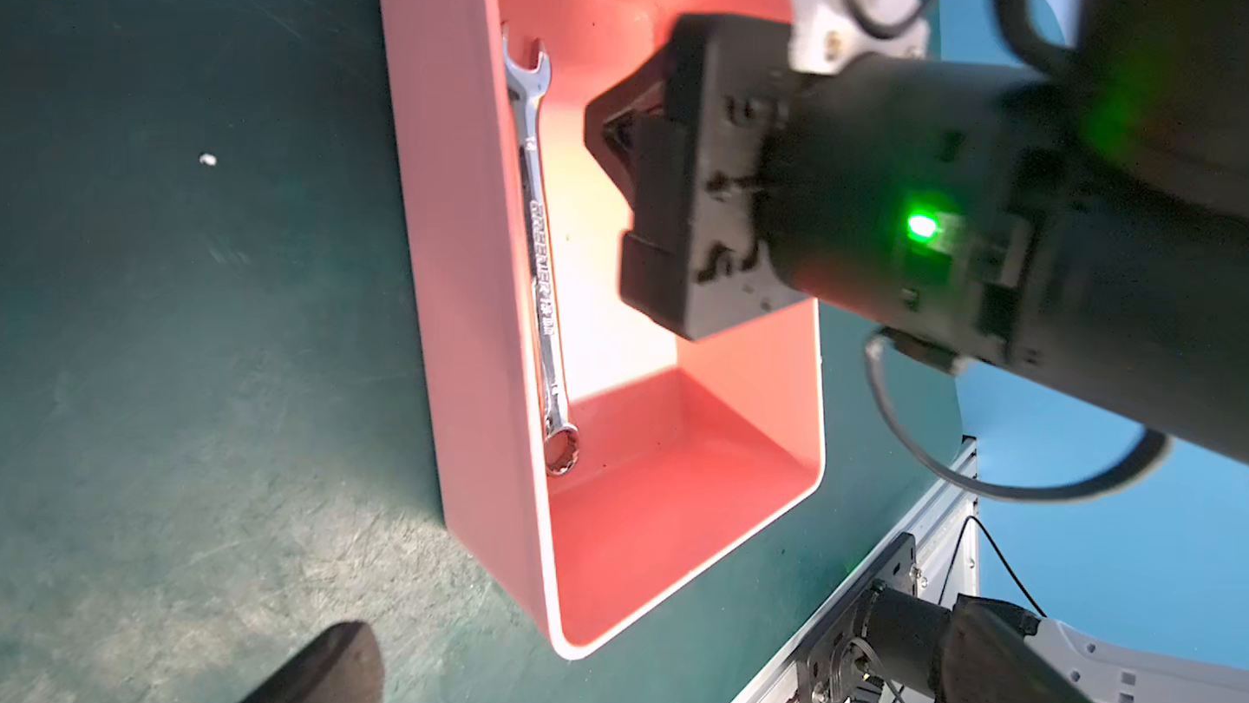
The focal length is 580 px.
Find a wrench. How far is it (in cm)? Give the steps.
Position in the image: (529, 82)
Endpoints: (527, 68), (568, 470)
Span in the image = √((568 - 527)² + (470 - 68)²) = 404 px
True span ≈ 16.4 cm
Depth = focal length × true span / span in the image = 580 × 16.4 / 404 = 23.5 cm
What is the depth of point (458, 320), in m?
0.18
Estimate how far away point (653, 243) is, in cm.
13.4
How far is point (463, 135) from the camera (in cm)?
16.1
